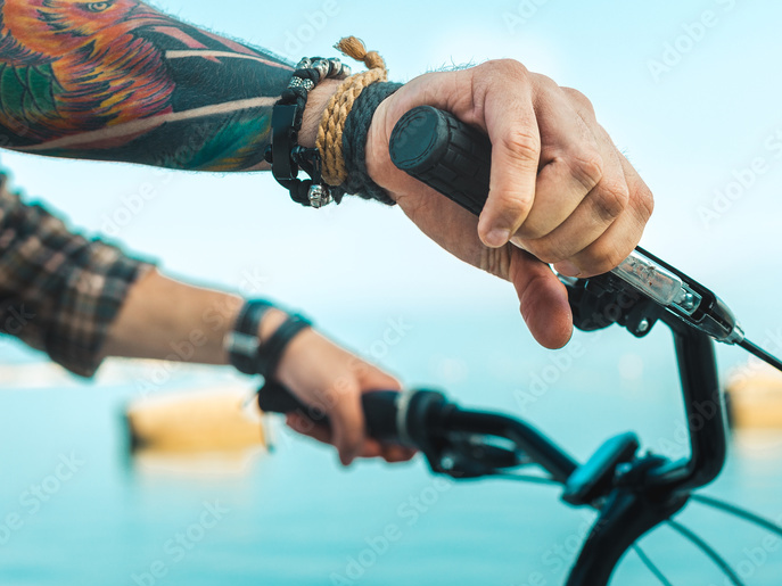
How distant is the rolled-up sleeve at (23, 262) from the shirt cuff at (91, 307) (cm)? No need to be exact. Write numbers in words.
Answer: seven centimetres
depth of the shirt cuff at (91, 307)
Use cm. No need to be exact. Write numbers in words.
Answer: ninety-three centimetres
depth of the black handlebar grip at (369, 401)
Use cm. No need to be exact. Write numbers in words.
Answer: eighty-seven centimetres
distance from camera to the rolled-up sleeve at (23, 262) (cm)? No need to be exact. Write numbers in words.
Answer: ninety-three centimetres
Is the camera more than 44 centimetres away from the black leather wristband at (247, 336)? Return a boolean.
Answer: true
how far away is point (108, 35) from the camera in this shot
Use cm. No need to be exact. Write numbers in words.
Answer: sixty centimetres
